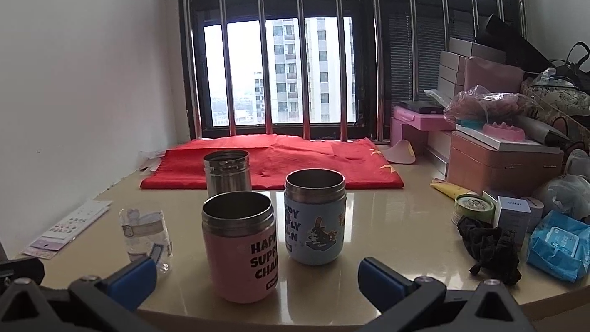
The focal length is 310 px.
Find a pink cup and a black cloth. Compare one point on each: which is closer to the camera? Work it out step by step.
Pink cup: at (237, 220), depth ≈ 30.6 cm
Black cloth: at (489, 245), depth ≈ 34.0 cm
Depths: 30.6 < 34.0
Answer: pink cup
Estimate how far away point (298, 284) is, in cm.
38.1
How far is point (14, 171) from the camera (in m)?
0.46
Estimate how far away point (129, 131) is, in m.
0.89
